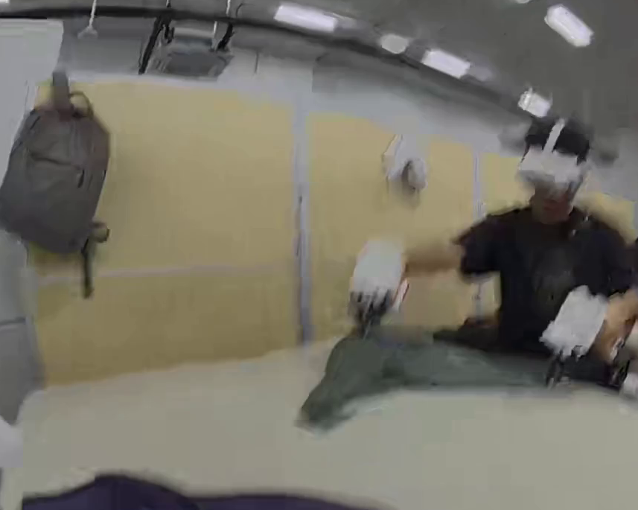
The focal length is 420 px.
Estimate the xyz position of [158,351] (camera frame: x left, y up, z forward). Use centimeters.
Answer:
(55.5, -30.9, 136.1)

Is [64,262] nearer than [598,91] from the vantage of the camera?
Yes

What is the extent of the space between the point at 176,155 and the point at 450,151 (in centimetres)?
129.7

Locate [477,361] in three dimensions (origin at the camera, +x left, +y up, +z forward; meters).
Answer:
(-0.394, -0.250, 0.976)

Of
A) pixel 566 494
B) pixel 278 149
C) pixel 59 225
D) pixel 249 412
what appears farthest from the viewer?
pixel 278 149

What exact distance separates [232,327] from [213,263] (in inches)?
9.40

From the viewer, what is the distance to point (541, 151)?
1.169 meters

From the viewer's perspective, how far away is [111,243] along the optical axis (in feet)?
4.308

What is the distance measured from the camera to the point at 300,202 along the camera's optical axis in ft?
5.426

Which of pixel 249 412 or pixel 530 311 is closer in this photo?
pixel 249 412

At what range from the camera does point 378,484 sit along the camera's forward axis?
0.486 metres

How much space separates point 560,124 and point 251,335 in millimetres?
1272

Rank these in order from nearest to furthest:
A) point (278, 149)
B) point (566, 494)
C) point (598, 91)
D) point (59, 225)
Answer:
point (566, 494) < point (59, 225) < point (278, 149) < point (598, 91)

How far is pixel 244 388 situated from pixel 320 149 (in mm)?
1085

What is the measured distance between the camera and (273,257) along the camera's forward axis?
1593 millimetres

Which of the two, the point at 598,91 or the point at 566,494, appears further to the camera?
the point at 598,91

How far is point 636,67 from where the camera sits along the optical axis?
21.601 feet

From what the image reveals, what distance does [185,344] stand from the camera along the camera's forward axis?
1.413 metres

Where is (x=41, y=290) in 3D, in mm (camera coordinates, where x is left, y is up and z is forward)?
(888, -61, 1183)

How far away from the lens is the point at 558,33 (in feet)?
22.382

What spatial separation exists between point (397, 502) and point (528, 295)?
3.156 feet

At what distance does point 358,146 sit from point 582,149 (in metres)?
0.910

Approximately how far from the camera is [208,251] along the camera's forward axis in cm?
146.9
